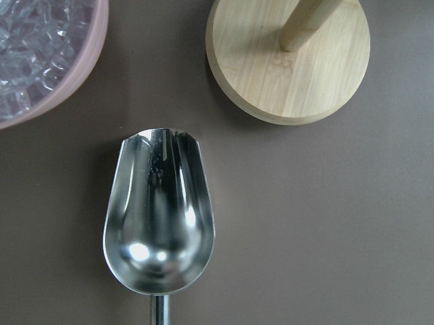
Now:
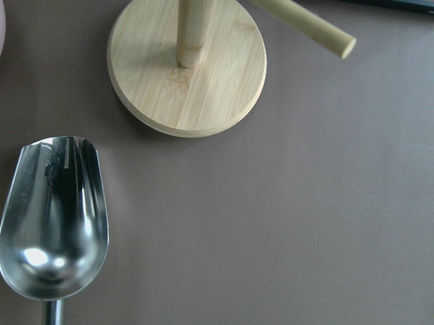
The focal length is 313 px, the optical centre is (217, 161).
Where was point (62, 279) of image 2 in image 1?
[166, 273]
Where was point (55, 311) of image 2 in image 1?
[163, 306]
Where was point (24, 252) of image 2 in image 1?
[127, 247]
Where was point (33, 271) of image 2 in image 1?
[138, 265]
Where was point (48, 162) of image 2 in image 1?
[145, 155]
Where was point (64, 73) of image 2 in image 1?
[156, 61]
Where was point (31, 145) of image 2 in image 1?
[129, 139]
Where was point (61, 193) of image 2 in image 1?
[164, 187]
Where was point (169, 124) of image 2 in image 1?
[275, 112]
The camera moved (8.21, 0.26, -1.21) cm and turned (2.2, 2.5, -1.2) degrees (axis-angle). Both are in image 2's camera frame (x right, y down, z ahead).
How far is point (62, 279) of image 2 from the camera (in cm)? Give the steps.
Same point in image 1: (166, 273)
Lens distortion: small
Corrected for the turn = (166, 273) rotated by (-2.2, -2.5, 1.2) degrees = (148, 286)
Disparity in x = 148 - 62 = 86 px
Pixels from centre = 148 - 217 = -69 px
Depth = (focal length · move right - pixels from centre · move ahead) / disparity = (313 · 8.21 - (-69) · (-1.21)) / 86 = (2569.73 - 83.49) / 86 = 2486.24 / 86 = 28.9 cm
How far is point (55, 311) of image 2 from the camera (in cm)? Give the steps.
Same point in image 1: (163, 306)
Lens distortion: small
Corrected for the turn = (163, 306) rotated by (-2.2, -2.5, 1.2) degrees = (144, 321)
Disparity in x = 144 - 55 = 89 px
Pixels from centre = 144 - 217 = -73 px
Depth = (focal length · move right - pixels from centre · move ahead) / disparity = (313 · 8.21 - (-73) · (-1.21)) / 89 = (2569.73 - 88.33) / 89 = 2481.4 / 89 = 27.9 cm
